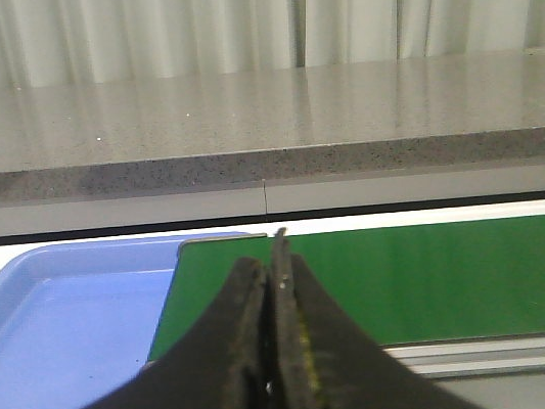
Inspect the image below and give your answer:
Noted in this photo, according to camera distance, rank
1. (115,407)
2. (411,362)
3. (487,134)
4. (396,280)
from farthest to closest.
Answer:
(487,134)
(396,280)
(411,362)
(115,407)

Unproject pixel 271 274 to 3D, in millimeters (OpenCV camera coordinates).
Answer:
(0, 15, 107)

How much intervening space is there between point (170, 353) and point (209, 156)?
20.82 inches

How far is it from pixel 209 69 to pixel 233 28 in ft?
0.37

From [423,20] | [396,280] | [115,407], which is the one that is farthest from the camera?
[423,20]

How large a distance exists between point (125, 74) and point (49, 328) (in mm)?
841

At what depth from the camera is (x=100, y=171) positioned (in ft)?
1.95

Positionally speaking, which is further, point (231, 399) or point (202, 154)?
point (202, 154)

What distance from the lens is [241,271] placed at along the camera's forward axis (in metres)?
0.10

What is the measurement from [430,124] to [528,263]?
0.30 metres

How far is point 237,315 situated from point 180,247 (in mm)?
364

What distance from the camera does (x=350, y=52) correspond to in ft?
3.88

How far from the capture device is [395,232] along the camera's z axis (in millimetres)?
438

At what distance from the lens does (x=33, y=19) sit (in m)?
1.09

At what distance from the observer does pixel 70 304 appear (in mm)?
494

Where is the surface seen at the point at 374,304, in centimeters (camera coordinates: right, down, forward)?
(6.9, 6.7, 34.5)

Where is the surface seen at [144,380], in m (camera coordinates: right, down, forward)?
(-0.017, 0.023, 0.067)

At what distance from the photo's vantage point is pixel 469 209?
62.4 centimetres

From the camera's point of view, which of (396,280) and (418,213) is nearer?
(396,280)

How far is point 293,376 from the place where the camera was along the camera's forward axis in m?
0.07

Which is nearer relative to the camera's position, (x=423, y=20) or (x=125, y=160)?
(x=125, y=160)

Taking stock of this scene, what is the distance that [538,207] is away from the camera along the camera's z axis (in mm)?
613

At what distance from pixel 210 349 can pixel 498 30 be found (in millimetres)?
1315
